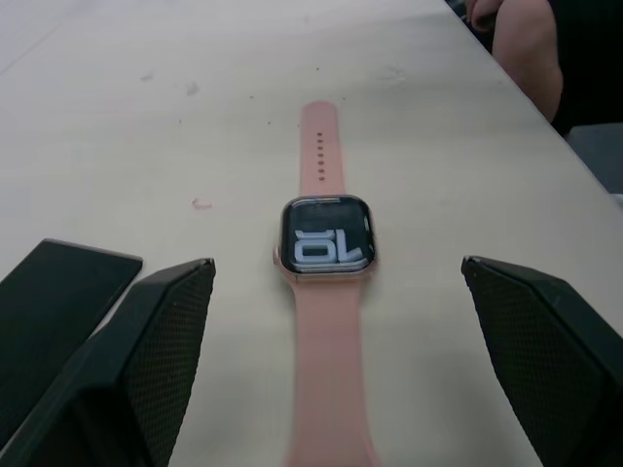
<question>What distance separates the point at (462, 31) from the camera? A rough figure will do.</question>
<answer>341 mm</answer>
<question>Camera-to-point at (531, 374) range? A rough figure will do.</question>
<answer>75 mm</answer>
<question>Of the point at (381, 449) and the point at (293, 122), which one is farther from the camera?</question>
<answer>the point at (293, 122)</answer>
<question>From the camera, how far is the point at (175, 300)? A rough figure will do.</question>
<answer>74 mm</answer>
